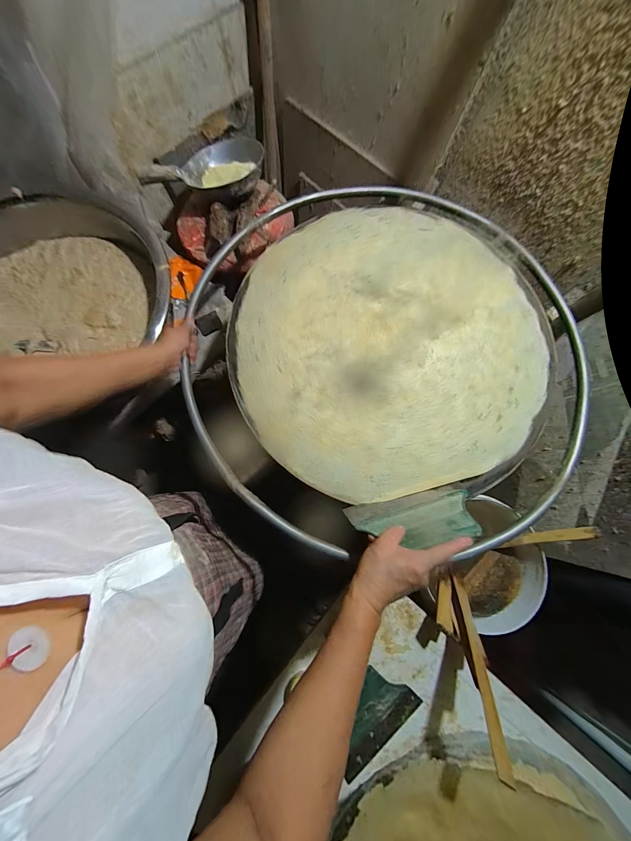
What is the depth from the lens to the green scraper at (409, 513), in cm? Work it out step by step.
Opposite edges: (347, 519), (466, 494)
Actual span across the view: about 18.4 cm
Apparent span = sqrt((466 - 347)^2 + (519 - 494)^2) = 122 px
Focal length: about 270 px
Distance from the camera = focal length * actual span / apparent span = 270 * 18.4 / 122 = 40.7 cm
